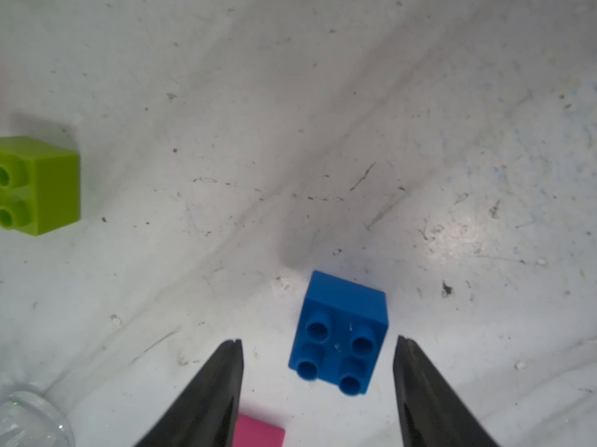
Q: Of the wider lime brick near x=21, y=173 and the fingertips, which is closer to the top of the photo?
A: the wider lime brick near x=21, y=173
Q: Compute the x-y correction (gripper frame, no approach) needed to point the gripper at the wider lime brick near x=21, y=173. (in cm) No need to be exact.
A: 12 centimeters left, then 4 centimeters up
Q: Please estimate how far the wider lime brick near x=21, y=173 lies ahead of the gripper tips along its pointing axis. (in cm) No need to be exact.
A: 4 centimeters
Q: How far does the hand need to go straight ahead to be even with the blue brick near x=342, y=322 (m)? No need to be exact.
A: 0.01 meters
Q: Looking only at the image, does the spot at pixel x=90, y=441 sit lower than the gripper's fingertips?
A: yes
